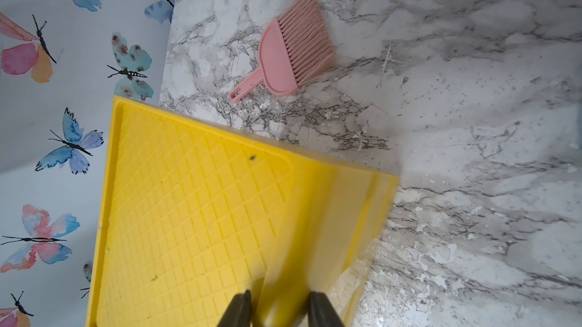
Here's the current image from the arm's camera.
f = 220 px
**Question:** quick one: wrist camera frame, up or down for the fingers to point at the pink brush
**Answer:** Up

**Question:** Left/right offset of the pink brush with respect to the end effector? Give it in inches.
**Answer:** Right by 1.1 inches

**Question:** how far forward must the claw go to be level with the yellow case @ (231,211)
Give it in inches.
**Answer:** 0.9 inches

**Question:** how far left or right do the fingers have to go to be in line with the yellow case
Give it in inches.
**Answer:** Left by 0.8 inches

**Question:** Up or down from the gripper's aim in the wrist cam: how far to the yellow case? Give it in inches.
**Answer:** Up by 1.2 inches

